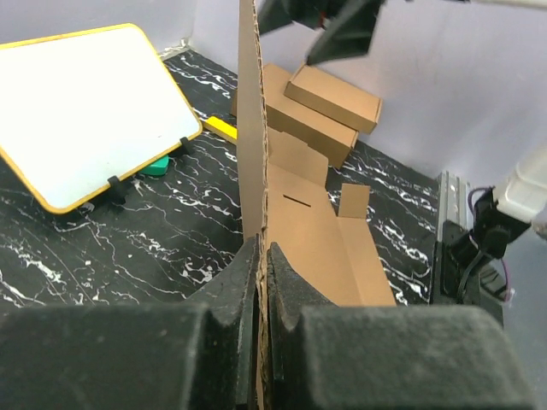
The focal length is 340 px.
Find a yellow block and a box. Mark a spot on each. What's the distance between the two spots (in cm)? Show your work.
Yellow block: pixel (214, 124), depth ~ 65.0 cm
Box: pixel (312, 87), depth ~ 70.6 cm
Difference in the image plane ~ 21.9 cm
Depth difference = 70.6 - 65.0 = 5.6 cm
Total distance = sqrt(difference in the image plane**2 + depth difference**2) = sqrt(21.9**2 + 5.6**2) = 22.6 cm
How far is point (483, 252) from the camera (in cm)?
55.6
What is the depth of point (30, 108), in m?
0.411
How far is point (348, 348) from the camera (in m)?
0.031
